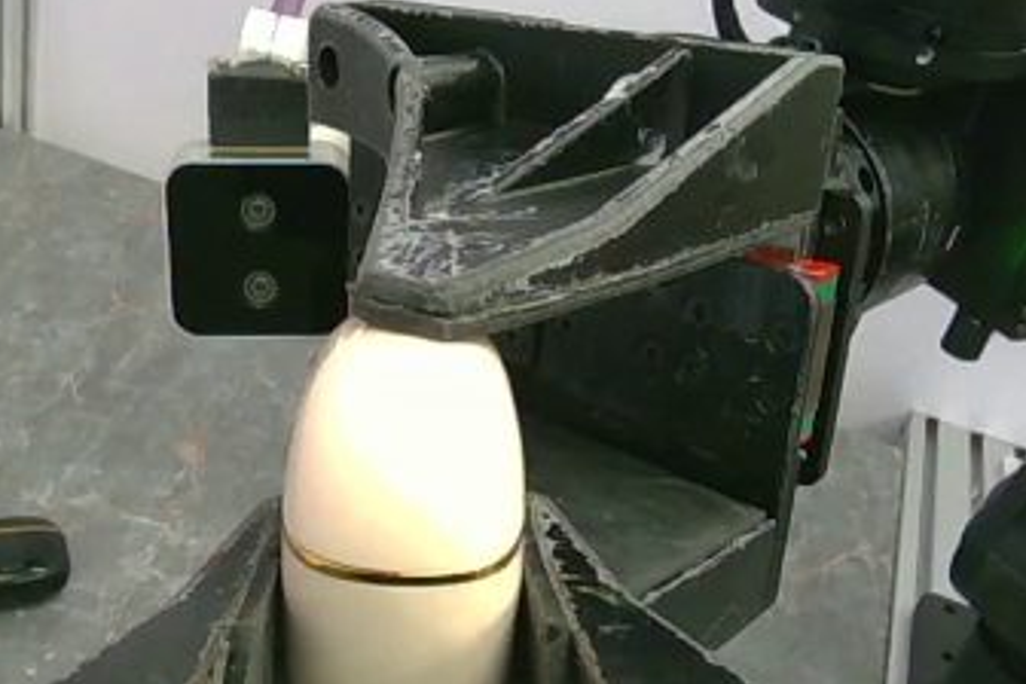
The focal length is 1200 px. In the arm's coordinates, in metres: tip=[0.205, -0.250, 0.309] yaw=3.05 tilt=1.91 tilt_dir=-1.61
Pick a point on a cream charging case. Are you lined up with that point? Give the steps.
Cream charging case: pixel (404, 557)
Spot straight below the gripper: (407, 527)
Offset right in the image ≈ -0.002 m
Offset up in the image ≈ -0.029 m
Image right, in the arm's axes = (cos(yaw), sin(yaw)) = (cos(3.05), sin(3.05)) = (-0.996, 0.091)
Image up, in the arm's axes = (-sin(yaw), cos(yaw)) = (-0.091, -0.996)
Move = offset right × image right + offset up × image up = -0.002 × (-0.996, 0.091) + (-0.029) × (-0.091, -0.996) = (0.005, 0.029) m
Target = tip + move = (0.205, -0.250) + (0.005, 0.029) = (0.210, -0.221) m
Distance to move = √(0.005² + 0.029²) = 0.029 m
Lined up (within 0.02 m)? 0.029 ≥ 0.02, so no
